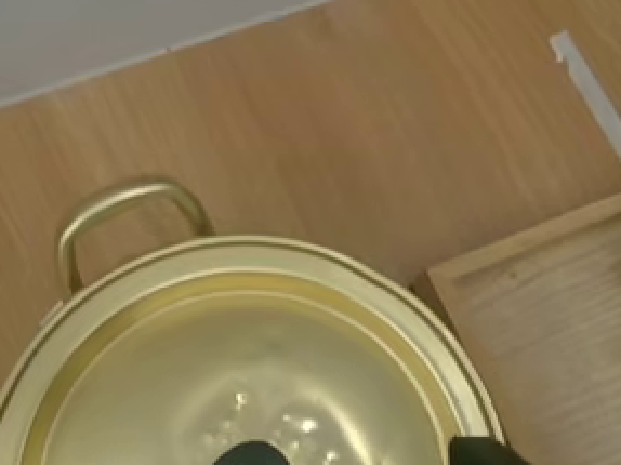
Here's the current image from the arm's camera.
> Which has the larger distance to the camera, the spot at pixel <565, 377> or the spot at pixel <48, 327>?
The spot at pixel <565, 377>
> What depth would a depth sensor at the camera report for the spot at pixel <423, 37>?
42.3 cm
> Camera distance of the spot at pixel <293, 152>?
39.3 cm
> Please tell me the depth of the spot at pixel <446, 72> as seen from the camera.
41.7 cm
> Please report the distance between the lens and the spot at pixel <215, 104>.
39.8 cm
